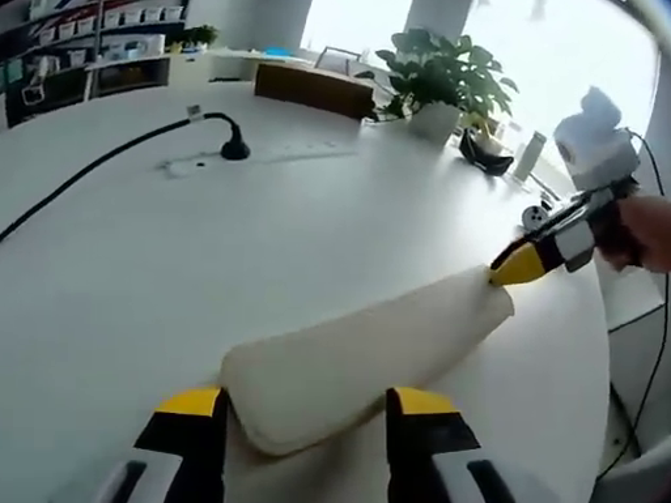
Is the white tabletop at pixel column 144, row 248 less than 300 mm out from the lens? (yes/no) yes
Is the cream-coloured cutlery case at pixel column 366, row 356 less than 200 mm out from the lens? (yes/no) yes
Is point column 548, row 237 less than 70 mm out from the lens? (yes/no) no
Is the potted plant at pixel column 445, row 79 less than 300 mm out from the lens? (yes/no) no
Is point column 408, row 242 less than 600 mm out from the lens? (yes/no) yes
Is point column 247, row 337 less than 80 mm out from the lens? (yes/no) no
